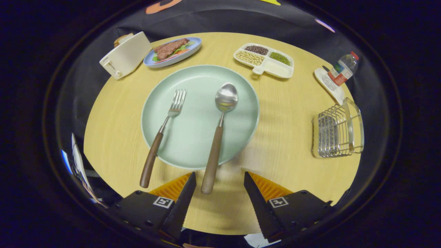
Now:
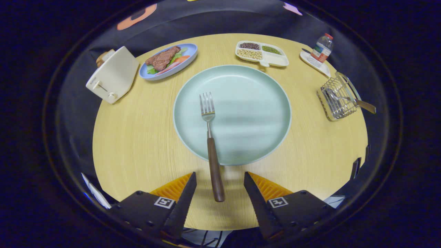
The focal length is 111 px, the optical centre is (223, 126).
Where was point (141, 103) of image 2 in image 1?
[135, 86]
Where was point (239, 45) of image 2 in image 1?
[245, 47]
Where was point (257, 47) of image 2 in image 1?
[264, 52]
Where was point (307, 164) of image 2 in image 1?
hidden
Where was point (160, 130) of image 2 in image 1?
[137, 114]
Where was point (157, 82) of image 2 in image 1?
[155, 70]
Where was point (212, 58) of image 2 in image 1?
[212, 56]
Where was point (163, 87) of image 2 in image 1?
[156, 76]
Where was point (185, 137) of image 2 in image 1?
[146, 126]
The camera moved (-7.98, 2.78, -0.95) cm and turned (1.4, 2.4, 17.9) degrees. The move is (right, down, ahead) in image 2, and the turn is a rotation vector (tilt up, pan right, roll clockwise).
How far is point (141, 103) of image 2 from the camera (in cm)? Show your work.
Same point in image 1: (135, 86)
Lens distortion: too large to triangulate
Depth ≈ 22.9 cm
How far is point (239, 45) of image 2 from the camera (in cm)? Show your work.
Same point in image 1: (245, 47)
Lens distortion: too large to triangulate
Depth ≈ 27.3 cm
